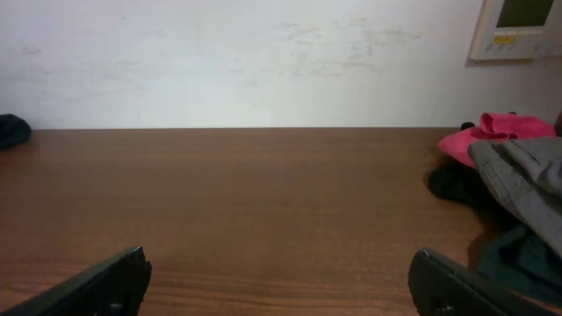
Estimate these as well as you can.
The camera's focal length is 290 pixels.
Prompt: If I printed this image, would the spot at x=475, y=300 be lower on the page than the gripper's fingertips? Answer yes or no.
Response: yes

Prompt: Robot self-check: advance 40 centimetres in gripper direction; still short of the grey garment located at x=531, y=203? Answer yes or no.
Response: no

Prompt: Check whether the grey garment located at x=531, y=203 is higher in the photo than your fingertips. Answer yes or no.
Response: yes

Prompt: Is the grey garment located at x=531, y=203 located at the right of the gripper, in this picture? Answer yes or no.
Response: yes

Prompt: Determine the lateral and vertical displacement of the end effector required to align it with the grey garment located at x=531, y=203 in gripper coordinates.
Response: right by 27.7 centimetres, down by 10.4 centimetres

